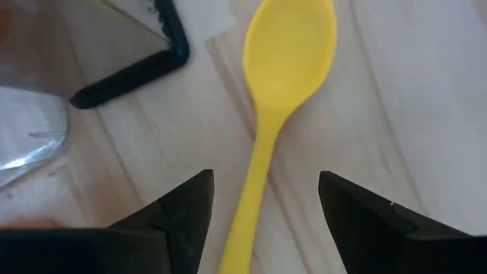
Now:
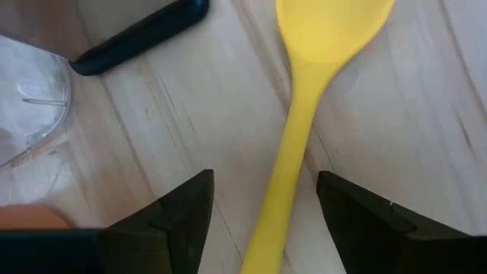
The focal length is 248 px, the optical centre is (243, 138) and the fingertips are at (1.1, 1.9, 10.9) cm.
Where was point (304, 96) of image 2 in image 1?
[266, 131]
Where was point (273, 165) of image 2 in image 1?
[243, 185]
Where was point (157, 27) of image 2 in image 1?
[145, 71]
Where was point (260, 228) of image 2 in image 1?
[234, 236]
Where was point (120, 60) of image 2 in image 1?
[113, 96]
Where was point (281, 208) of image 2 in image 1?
[249, 220]
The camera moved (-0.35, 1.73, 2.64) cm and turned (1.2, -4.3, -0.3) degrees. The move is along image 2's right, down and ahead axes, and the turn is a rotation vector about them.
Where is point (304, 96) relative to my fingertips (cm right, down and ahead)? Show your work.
Match in image 1: (266, 131)
Lens distortion: small
With the camera's turn undone = (266, 131) rotated by (-1.2, 4.3, 0.3) degrees = (285, 136)
Shift in y = 136 - 96 = 40 px
Pixels from centre = 136 - 138 = -2 px
Depth = (focal length * move down - pixels from centre * move ahead) / shift = (248 * 1.73 - (-2) * 2.64) / 40 = (429.04 - (-5.28)) / 40 = 434.32 / 40 = 10.9 cm
Right of the camera = (x - centre x) * depth / focal length = (304 - 243) * 10.9 / 248 = 2.7 cm
Down from the camera = (y - centre y) * depth / focal length = (96 - 138) * 10.9 / 248 = -1.8 cm
Offset = (right, down, depth) - fingertips = (2.7, -1.8, 10.9) - (1.1, 1.9, 10.9) = (1.6, -3.7, 0.0) cm
Between the fingers? no
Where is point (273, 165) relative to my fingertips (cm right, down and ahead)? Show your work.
Match in image 1: (243, 185)
Lens distortion: small
With the camera's turn undone = (243, 185) rotated by (-1.2, 4.3, 0.3) degrees = (261, 191)
Shift in y = 191 - 165 = 26 px
Pixels from centre = 191 - 138 = 53 px
Depth = (focal length * move down - pixels from centre * move ahead) / shift = (248 * 1.73 - 53 * 2.64) / 26 = (429.04 - 139.92) / 26 = 289.12 / 26 = 11.1 cm
Right of the camera = (x - centre x) * depth / focal length = (273 - 243) * 11.1 / 248 = 1.3 cm
Down from the camera = (y - centre y) * depth / focal length = (165 - 138) * 11.1 / 248 = 1.2 cm
Offset = (right, down, depth) - fingertips = (1.3, 1.2, 11.1) - (1.1, 1.9, 10.9) = (0.2, -0.7, 0.2) cm
Between the fingers? yes
